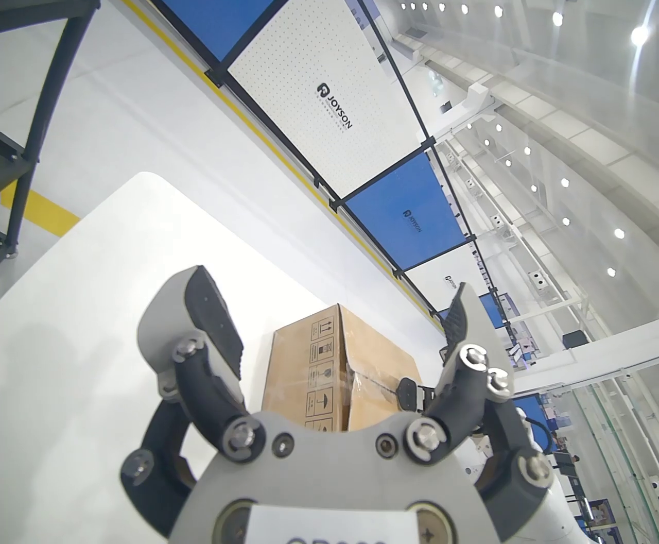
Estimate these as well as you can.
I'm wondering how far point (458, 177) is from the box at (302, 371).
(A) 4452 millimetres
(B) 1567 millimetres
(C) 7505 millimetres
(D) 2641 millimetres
(C) 7505 millimetres
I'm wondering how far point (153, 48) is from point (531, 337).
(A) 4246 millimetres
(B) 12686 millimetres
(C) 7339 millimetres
(C) 7339 millimetres
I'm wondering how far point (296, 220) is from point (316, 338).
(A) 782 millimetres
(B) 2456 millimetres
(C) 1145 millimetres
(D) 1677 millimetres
(D) 1677 millimetres
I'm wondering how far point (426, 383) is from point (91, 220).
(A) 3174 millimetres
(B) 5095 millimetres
(A) 3174 millimetres
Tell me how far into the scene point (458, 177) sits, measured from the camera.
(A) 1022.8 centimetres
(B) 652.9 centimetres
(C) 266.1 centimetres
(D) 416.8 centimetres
(B) 652.9 centimetres
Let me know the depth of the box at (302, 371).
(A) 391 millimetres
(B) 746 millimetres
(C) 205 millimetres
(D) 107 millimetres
(A) 391 millimetres
